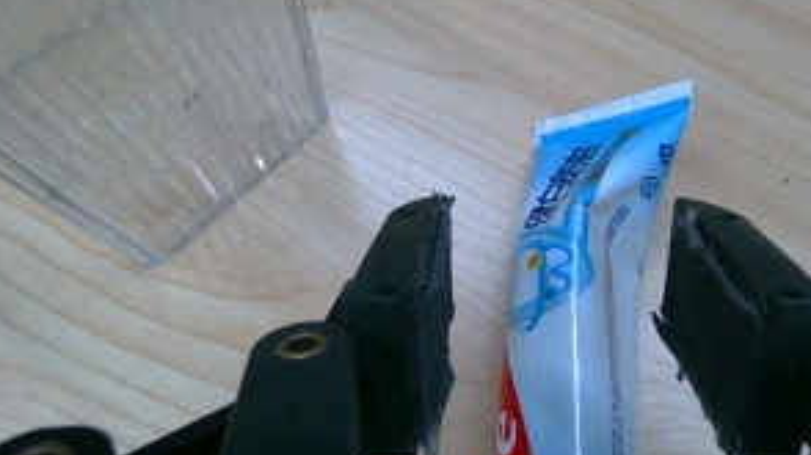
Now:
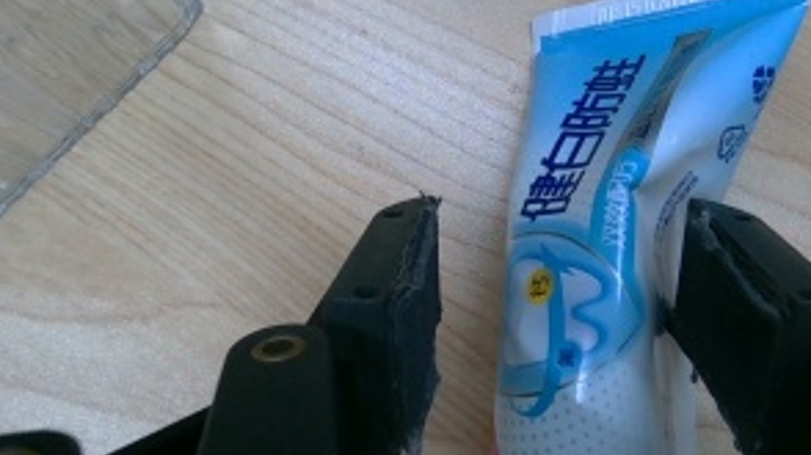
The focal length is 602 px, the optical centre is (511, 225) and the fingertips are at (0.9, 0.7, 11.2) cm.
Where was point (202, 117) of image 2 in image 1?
[325, 179]
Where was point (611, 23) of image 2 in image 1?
[582, 125]
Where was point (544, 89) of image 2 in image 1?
[541, 163]
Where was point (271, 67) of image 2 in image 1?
[369, 150]
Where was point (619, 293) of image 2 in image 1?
[577, 258]
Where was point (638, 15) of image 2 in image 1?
[598, 120]
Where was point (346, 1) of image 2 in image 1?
[418, 113]
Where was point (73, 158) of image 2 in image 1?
[244, 201]
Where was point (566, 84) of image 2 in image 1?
[554, 159]
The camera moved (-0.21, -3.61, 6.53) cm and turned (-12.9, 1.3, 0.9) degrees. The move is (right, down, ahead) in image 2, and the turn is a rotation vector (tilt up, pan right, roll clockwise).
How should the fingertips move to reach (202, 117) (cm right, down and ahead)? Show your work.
In image 1: (325, 179)
Lens distortion: small
Without the rotation = (325, 179) rotated by (12.9, -1.3, -0.9) degrees = (300, 40)
Disparity in x = 300 - 202 = 98 px
Pixels from centre = 300 - 511 = -211 px
Depth = (focal length * move right - pixels from centre * move ahead) / disparity = (602 * (-0.21) - (-211) * 6.53) / 98 = (-126.42 - (-1377.83)) / 98 = 1251.41 / 98 = 12.8 cm
Right of the camera = (x - centre x) * depth / focal length = (202 - 511) * 12.8 / 602 = -6.6 cm
Down from the camera = (y - centre y) * depth / focal length = (117 - 225) * 12.8 / 602 = -2.3 cm
From the fingertips = (right, down, depth) - fingertips = (-6.6, -2.3, 12.8) - (0.9, 0.7, 11.2) = (-7.5, -3.0, 1.6) cm
If I closed now, would that point be between the fingertips? no
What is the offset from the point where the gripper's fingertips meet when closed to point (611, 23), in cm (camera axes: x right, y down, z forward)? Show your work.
In image 1: (582, 125)
Lens distortion: small
Without the rotation = (582, 125) rotated by (12.9, -1.3, -0.9) degrees = (570, -23)
Disparity in y = -23 - 23 = -46 px
Pixels from centre = -23 - 225 = -248 px
Depth = (focal length * move down - pixels from centre * move ahead) / disparity = (602 * (-3.61) - (-248) * 6.53) / (-46) = (-2173.22 - (-1619.44)) / (-46) = -553.78 / (-46) = 12.0 cm
Right of the camera = (x - centre x) * depth / focal length = (611 - 511) * 12.0 / 602 = 2.0 cm
Down from the camera = (y - centre y) * depth / focal length = (23 - 225) * 12.0 / 602 = -4.0 cm
From the fingertips = (right, down, depth) - fingertips = (2.0, -4.0, 12.0) - (0.9, 0.7, 11.2) = (1.1, -4.7, 0.8) cm
If I closed now, would that point be between the fingertips? no
